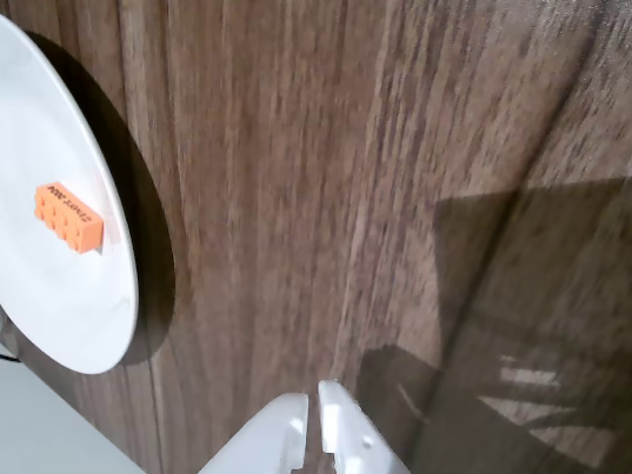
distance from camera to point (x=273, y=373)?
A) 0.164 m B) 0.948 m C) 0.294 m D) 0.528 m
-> A
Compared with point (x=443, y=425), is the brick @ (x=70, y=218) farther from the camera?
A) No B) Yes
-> B
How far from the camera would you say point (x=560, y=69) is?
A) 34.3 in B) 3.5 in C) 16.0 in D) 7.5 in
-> B
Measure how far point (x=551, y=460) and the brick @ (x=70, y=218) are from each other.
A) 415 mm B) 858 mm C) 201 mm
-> C
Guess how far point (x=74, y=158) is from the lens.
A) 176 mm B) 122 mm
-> A
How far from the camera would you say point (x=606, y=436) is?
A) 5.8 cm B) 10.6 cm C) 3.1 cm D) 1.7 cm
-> B
